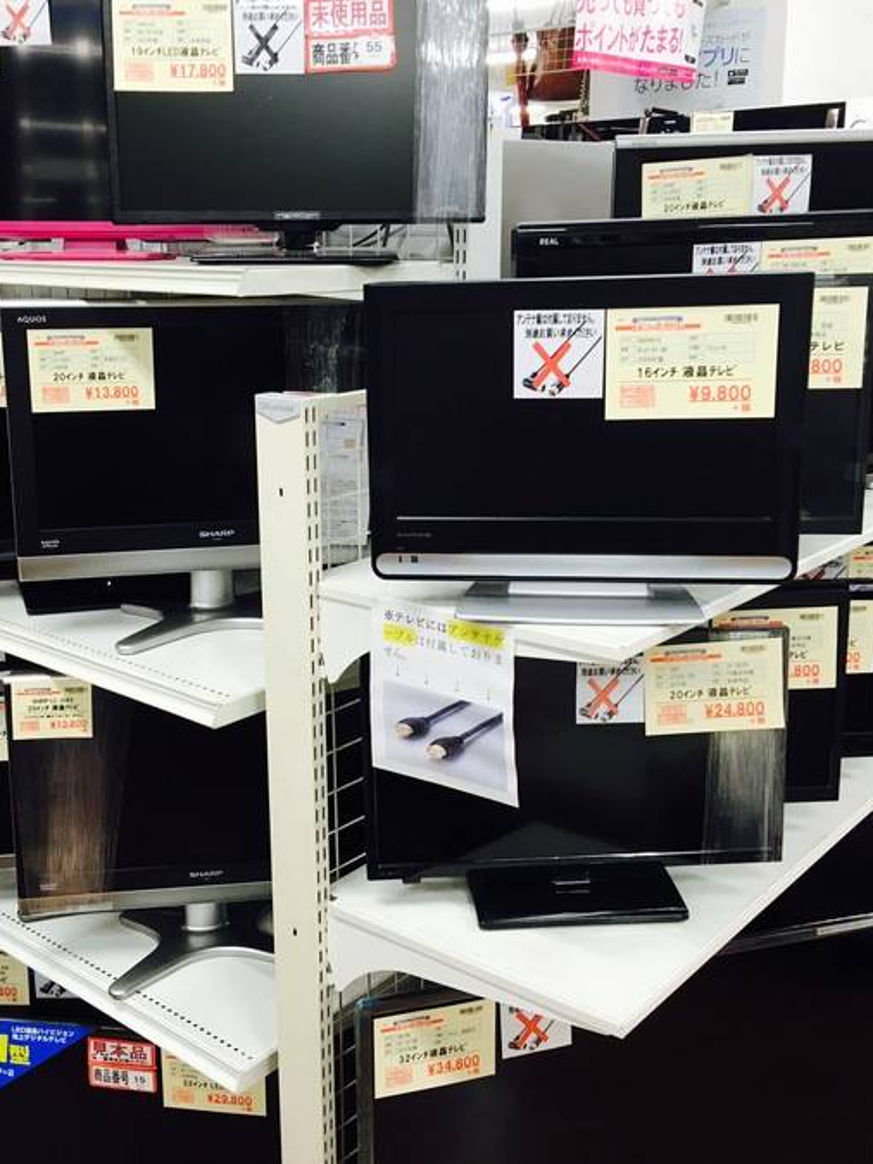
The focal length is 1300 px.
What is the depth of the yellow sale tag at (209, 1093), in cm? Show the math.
Edge pixels: (160, 1080), (266, 1094)
Real size ≈ 16.0 cm
Apparent size = sqrt((266 - 160)^2 + (1094 - 1080)^2) = 107 px
Distance from the camera = focal length * real size / apparent size = 1300 * 16.0 / 107 = 194.4 cm
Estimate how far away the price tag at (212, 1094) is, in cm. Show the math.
Edge pixels: (160, 1080), (266, 1094)
Real size ≈ 16.0 cm
Apparent size = sqrt((266 - 160)^2 + (1094 - 1080)^2) = 107 px
Distance from the camera = focal length * real size / apparent size = 1300 * 16.0 / 107 = 194.4 cm
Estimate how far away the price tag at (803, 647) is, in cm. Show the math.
Edge pixels: (720, 620), (839, 620)
Real size ≈ 14.0 cm
Apparent size = 839 - 720 = 119 px
Distance from the camera = focal length * real size / apparent size = 1300 * 14.0 / 119 = 152.9 cm
